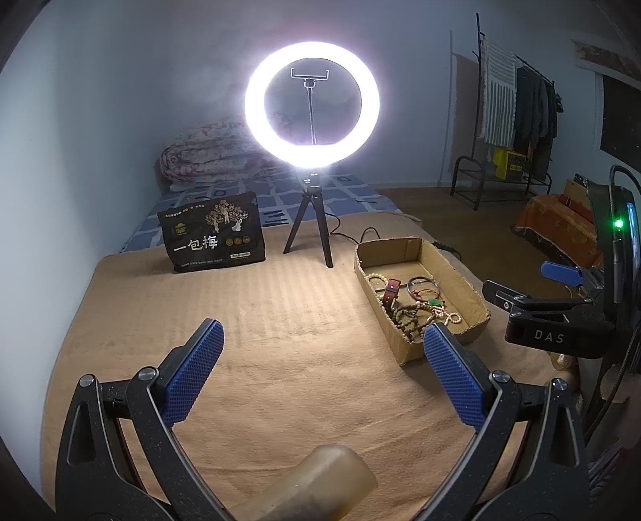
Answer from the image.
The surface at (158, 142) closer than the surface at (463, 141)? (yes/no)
Yes.
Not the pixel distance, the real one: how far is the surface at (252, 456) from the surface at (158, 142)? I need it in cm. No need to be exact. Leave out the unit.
141
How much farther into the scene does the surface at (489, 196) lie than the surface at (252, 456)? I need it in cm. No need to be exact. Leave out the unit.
172
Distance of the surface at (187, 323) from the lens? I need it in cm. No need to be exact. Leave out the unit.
40
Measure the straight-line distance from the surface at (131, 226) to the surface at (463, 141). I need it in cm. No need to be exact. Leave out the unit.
261
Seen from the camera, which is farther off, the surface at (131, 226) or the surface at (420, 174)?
surface at (420, 174)
